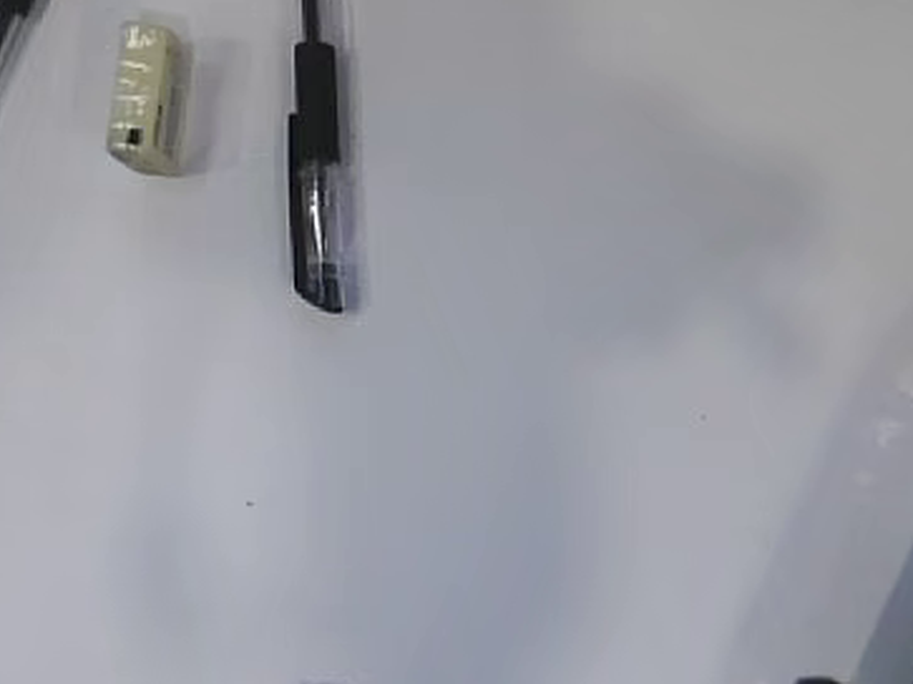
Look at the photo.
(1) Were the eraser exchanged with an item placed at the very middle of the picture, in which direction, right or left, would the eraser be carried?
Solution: right
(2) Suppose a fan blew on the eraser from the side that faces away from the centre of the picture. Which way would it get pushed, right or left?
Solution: right
